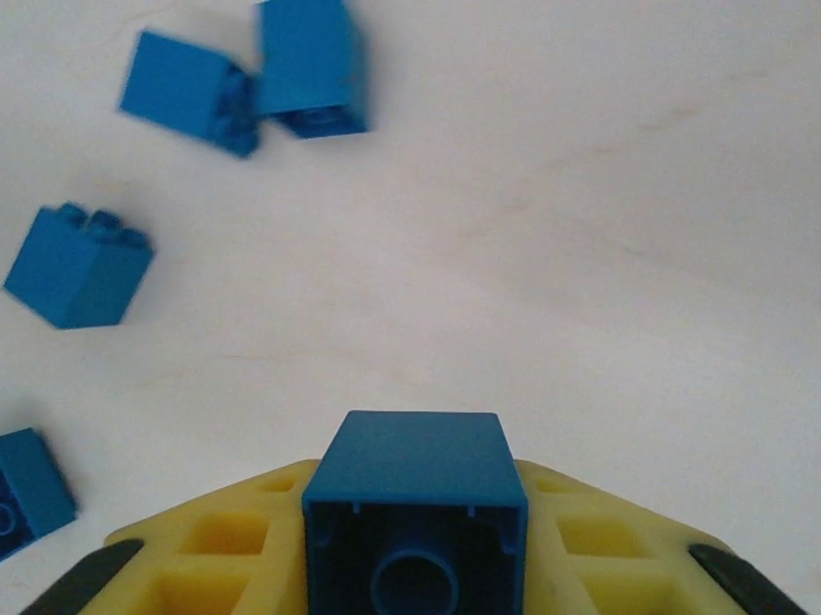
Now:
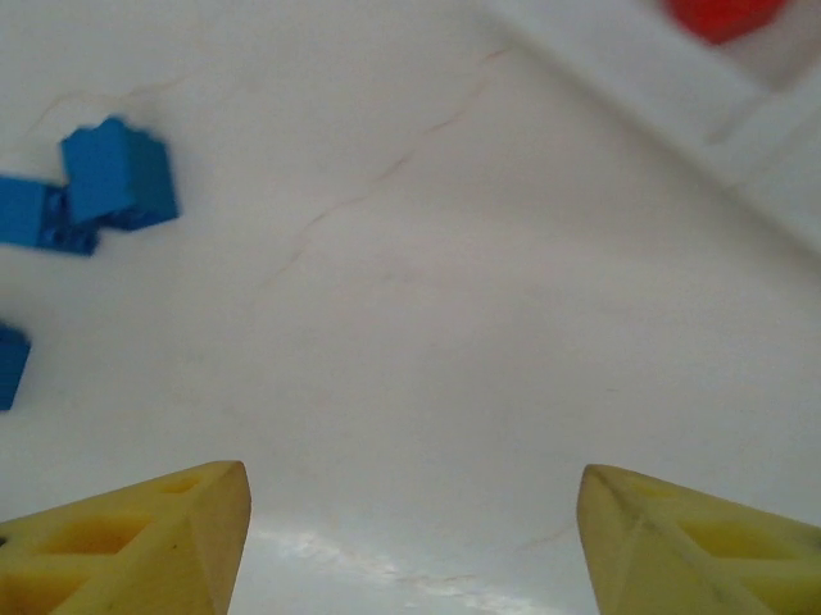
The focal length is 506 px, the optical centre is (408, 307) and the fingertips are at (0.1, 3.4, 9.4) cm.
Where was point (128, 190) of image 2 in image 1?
[340, 84]
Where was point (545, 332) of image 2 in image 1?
out of view
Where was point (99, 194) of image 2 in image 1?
[297, 83]
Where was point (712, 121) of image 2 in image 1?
out of view
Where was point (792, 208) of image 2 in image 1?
out of view
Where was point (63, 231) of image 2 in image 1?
[238, 123]
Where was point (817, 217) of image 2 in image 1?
out of view
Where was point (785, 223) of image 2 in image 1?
out of view
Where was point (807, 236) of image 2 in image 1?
out of view
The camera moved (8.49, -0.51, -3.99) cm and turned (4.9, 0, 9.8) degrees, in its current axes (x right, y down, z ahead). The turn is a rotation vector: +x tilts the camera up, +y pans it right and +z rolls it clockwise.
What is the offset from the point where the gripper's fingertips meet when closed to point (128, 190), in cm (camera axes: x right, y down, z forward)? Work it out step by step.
Match in image 1: (340, 84)
Lens distortion: small
Without the rotation = (340, 84) rotated by (-4.9, 0, -9.8) degrees = (310, 148)
Disparity in x = 310 - 128 = 182 px
Pixels from centre = 310 - 408 = -98 px
Depth = (focal length · move right - pixels from centre · move ahead) / disparity = (506 · 8.49 - (-98) · (-3.99)) / 182 = (4295.94 - 391.02) / 182 = 3904.92 / 182 = 21.5 cm
Right of the camera = (x - centre x) · depth / focal length = (128 - 408) · 21.5 / 506 = -11.9 cm
Down from the camera = (y - centre y) · depth / focal length = (190 - 307) · 21.5 / 506 = -5.0 cm
Offset = (right, down, depth) - fingertips = (-11.9, -5.0, 21.5) - (0.1, 3.4, 9.4) = (-12.0, -8.4, 12.1) cm
Between the fingers? no
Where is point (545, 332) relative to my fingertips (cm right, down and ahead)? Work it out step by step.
Match in image 1: out of view, so can't triangulate
Estimated depth ≈ 20.4 cm
Right of the camera = (x - centre x) · depth / focal length = (545 - 408) · 20.4 / 506 = 5.5 cm
Down from the camera = (y - centre y) · depth / focal length = (332 - 307) · 20.4 / 506 = 1.0 cm
Offset = (right, down, depth) - fingertips = (5.5, 1.0, 20.4) - (0.1, 3.4, 9.4) = (5.4, -2.4, 11.0) cm
Between the fingers? no
